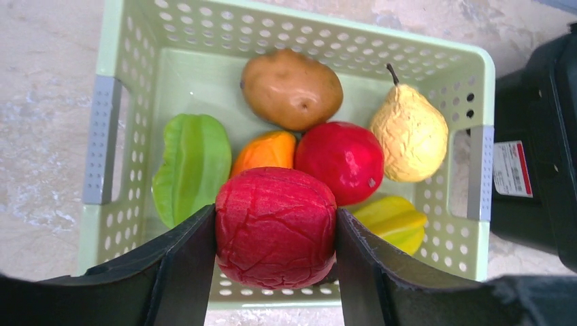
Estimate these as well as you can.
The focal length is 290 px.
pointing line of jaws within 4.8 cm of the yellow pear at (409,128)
No
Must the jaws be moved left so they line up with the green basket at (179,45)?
Yes
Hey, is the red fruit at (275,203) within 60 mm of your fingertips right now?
Yes
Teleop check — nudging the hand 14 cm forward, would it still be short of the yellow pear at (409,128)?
No
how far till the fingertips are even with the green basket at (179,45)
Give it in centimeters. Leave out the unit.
16.9
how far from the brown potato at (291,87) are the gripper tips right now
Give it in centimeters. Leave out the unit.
12.3
